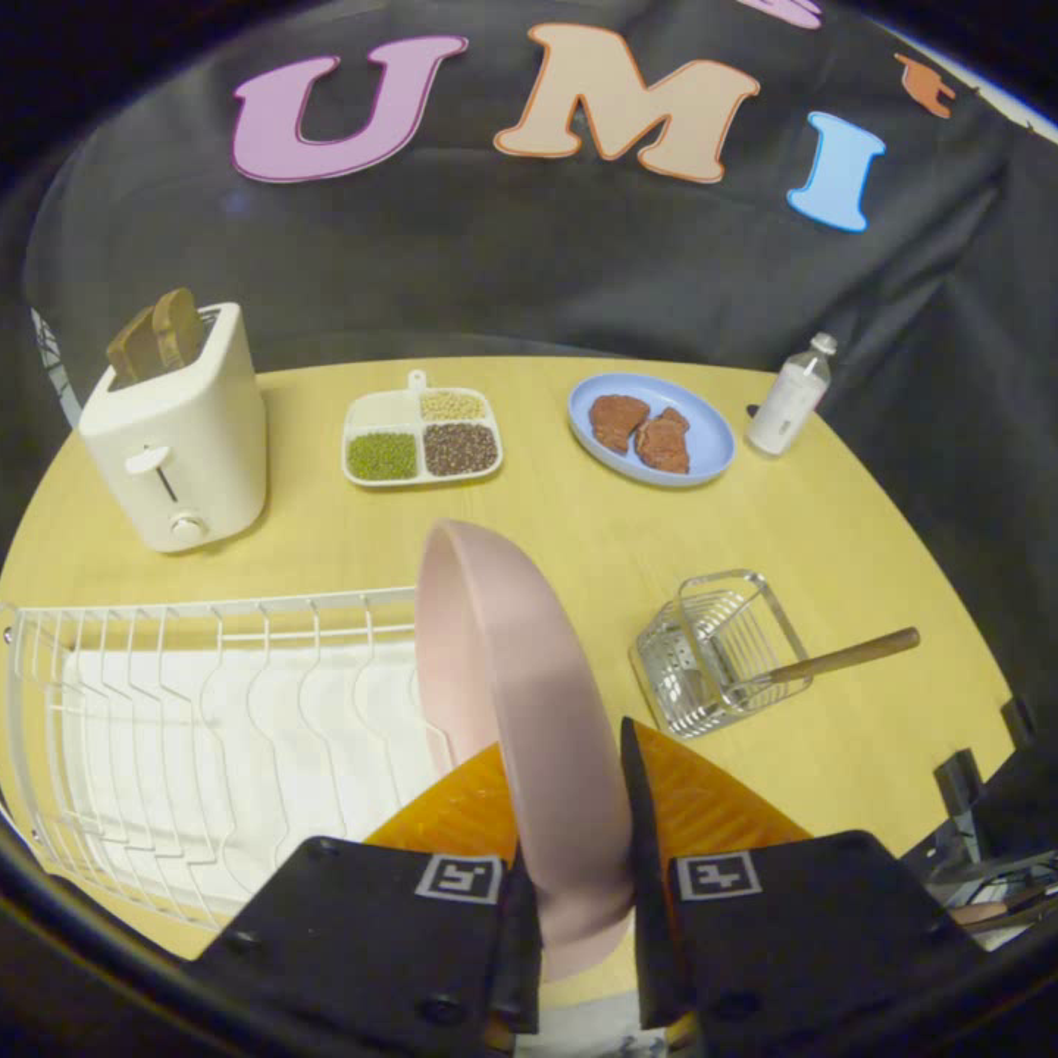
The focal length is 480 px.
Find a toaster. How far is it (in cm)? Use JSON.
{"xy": [203, 438], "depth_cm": 24.7}
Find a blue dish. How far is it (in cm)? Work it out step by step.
Position in the image: (706, 438)
Edges: (569, 406), (734, 455)
Apparent size = sqrt((734 - 569)^2 + (455 - 406)^2) = 172 px
True size: about 20.7 cm
Distance from the camera = focal length * true size / apparent size = 480 * 20.7 / 172 = 57.8 cm
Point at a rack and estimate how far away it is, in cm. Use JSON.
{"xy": [222, 736], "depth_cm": 22.8}
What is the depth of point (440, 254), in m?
0.544
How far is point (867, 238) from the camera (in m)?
0.591
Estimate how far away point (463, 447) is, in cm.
45.5
